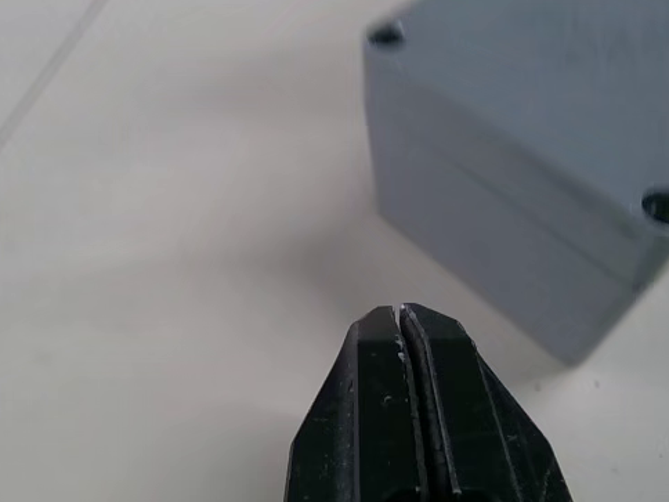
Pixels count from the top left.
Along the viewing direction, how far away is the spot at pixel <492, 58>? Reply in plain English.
It's 4.4 in away.

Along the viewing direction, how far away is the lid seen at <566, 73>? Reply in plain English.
It's 4.2 in away.

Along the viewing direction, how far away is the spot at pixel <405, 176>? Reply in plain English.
It's 5.3 in away.

